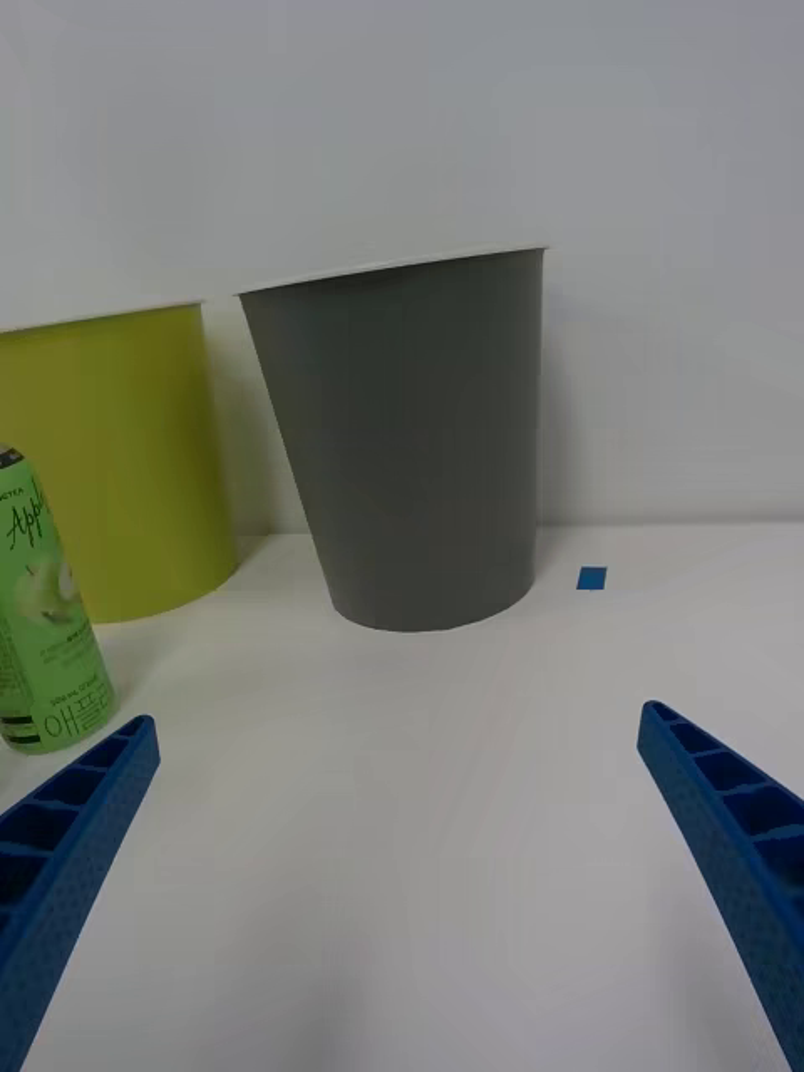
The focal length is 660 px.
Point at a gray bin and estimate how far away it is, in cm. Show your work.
Position in the image: (409, 438)
Edge pixels: (390, 268), (446, 627)
Size in the image = √((446 - 390)² + (627 - 268)²) = 363 px
Actual size ≈ 22.6 cm
Distance from the camera = focal length × actual size / size in the image = 660 × 22.6 / 363 = 41.1 cm
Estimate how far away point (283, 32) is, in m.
0.488
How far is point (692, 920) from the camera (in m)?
0.228
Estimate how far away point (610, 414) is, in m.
0.537
